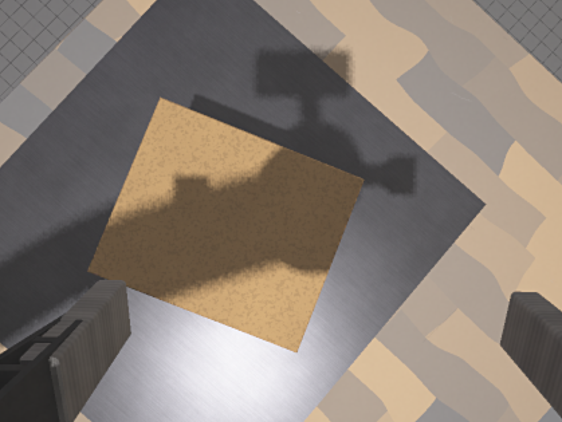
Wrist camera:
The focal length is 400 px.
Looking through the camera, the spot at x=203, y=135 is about 23 cm away.
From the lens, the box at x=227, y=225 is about 23 cm away.
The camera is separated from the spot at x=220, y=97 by 32 cm.
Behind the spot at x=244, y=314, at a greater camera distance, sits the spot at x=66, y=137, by 9 cm.
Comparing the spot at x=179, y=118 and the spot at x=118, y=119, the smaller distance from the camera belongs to the spot at x=179, y=118.
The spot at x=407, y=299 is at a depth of 32 cm.
